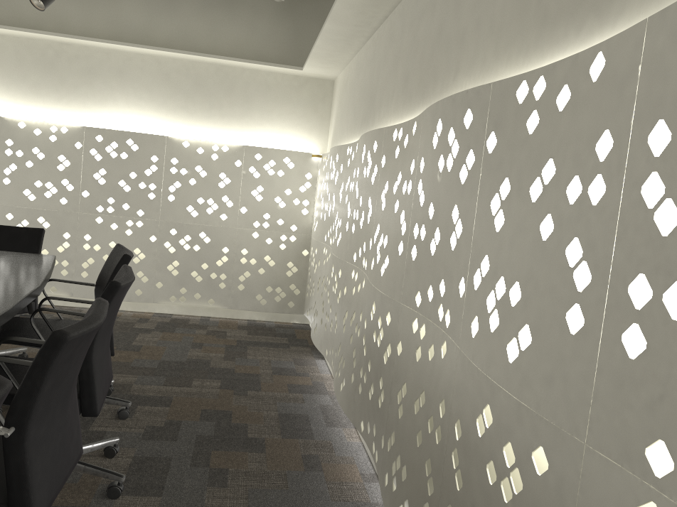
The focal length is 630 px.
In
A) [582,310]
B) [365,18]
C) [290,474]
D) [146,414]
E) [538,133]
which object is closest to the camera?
[582,310]

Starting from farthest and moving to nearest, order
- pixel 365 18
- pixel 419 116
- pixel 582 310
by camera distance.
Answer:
pixel 365 18
pixel 419 116
pixel 582 310

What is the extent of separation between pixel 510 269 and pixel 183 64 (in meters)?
4.24

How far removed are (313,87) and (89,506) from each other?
377 centimetres

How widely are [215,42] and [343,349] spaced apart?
2959 millimetres

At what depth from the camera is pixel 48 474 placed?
1.45m

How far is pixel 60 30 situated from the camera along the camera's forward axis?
188 inches

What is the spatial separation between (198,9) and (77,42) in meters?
0.93

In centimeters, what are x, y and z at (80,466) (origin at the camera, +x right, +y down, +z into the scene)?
(-89, 74, 218)

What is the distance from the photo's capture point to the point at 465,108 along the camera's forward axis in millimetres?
1641

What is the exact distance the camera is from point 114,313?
6.97 ft

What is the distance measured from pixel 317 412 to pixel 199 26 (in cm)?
325

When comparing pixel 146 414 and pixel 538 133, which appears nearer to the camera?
pixel 538 133

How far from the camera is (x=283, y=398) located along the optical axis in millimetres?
3343

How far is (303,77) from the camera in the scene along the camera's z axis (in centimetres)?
508

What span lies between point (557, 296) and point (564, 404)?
18 cm

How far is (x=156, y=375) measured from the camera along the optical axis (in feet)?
11.5

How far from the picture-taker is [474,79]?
1836 millimetres

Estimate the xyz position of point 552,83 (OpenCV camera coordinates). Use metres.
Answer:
(0.42, -0.34, 1.24)

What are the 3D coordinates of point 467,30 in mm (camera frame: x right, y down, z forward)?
(398, -689, 1939)

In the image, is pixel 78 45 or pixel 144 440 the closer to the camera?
pixel 144 440

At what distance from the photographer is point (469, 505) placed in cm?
141

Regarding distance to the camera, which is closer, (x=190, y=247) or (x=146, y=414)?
(x=146, y=414)
